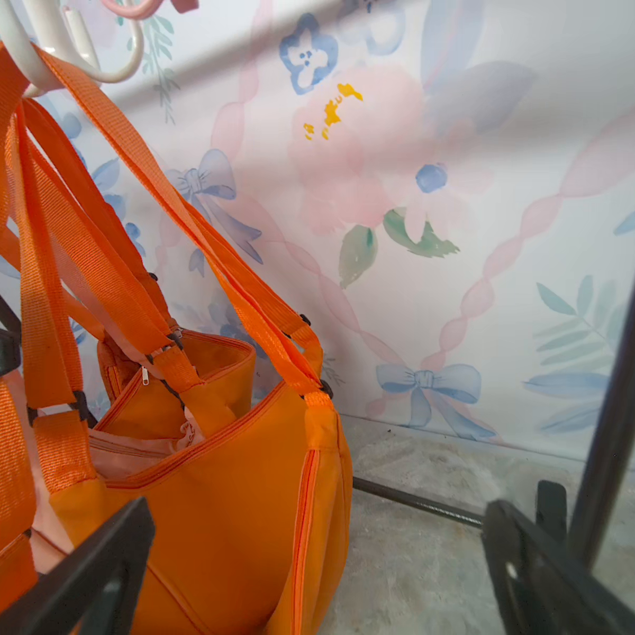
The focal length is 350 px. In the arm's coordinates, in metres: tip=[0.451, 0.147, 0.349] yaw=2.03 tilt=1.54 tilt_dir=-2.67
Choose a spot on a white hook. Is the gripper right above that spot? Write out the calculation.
White hook: pixel (25, 60)
Going straight down, the gripper lands: below the picture
Gap right in the picture: about -0.103 m
Gap up in the picture: about 0.124 m
Picture right, in the arm's axes = (cos(yaw), sin(yaw)) = (cos(2.03), sin(2.03)) = (-0.443, 0.896)
Picture up, in the arm's axes = (-sin(yaw), cos(yaw)) = (-0.896, -0.443)
Move = gap right * picture right + gap up * picture up = -0.103 * (-0.443, 0.896) + 0.124 * (-0.896, -0.443) = (-0.065, -0.147) m
Target = tip + move = (0.451, 0.147) + (-0.065, -0.147) = (0.386, 0.000) m
Length of the move = sqrt((-0.065)^2 + (-0.147)^2) = 0.161 m
Lined up (within 0.02 m)? 0.161 >= 0.02, so no
